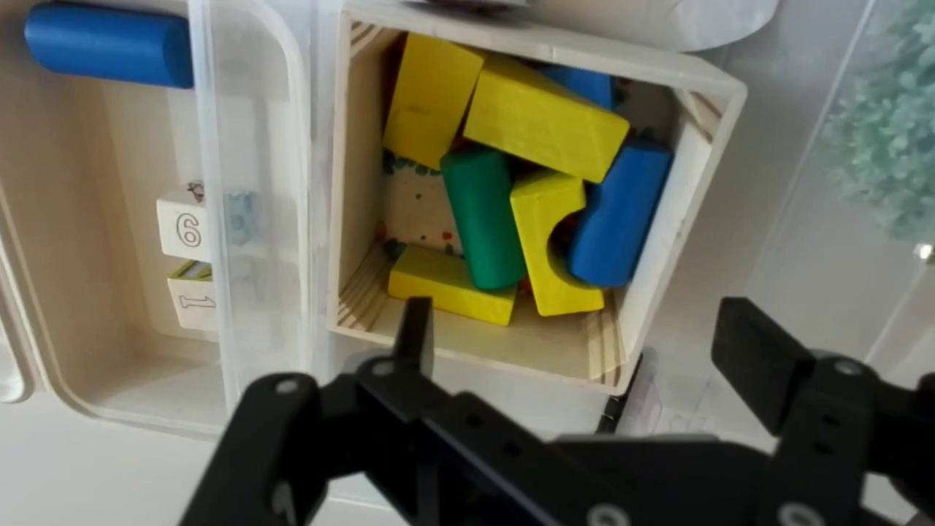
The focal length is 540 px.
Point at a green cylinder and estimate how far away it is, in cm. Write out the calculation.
Pixel: (483, 220)
Opposite edges: (470, 148), (500, 289)
Size in the image = sqrt((500 - 470)^2 + (289 - 148)^2) = 144 px
Actual size: about 6.4 cm
Distance from the camera = focal length * actual size / size in the image = 540 * 6.4 / 144 = 24.0 cm
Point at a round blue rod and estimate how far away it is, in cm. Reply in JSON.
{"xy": [110, 44], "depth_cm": 22.4}
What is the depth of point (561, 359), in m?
0.238
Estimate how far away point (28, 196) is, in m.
0.260
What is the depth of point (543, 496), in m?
0.072
